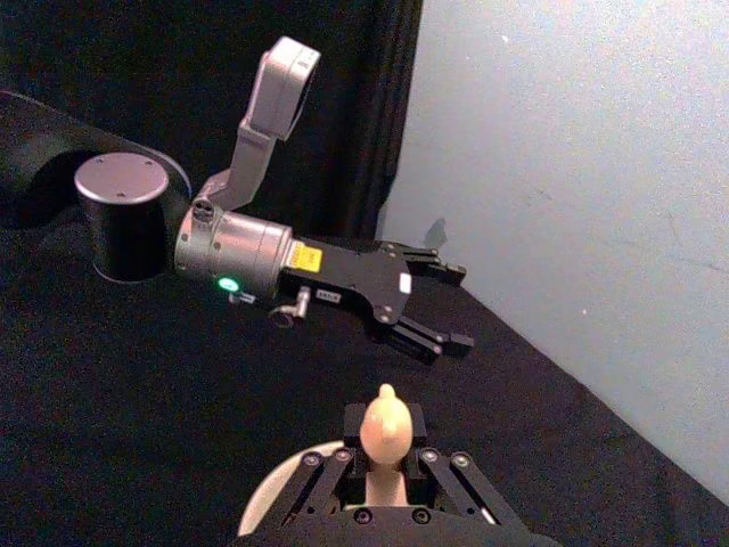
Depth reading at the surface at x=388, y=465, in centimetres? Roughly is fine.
14 centimetres
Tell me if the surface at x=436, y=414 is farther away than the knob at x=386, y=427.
yes
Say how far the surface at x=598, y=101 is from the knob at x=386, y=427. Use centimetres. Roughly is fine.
51 centimetres
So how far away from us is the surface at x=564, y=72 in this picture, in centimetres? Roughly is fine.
55 centimetres
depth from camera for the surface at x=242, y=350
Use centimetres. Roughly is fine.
45 centimetres
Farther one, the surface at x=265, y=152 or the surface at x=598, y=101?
the surface at x=598, y=101
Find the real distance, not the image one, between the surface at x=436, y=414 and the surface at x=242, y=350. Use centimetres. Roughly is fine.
20 centimetres
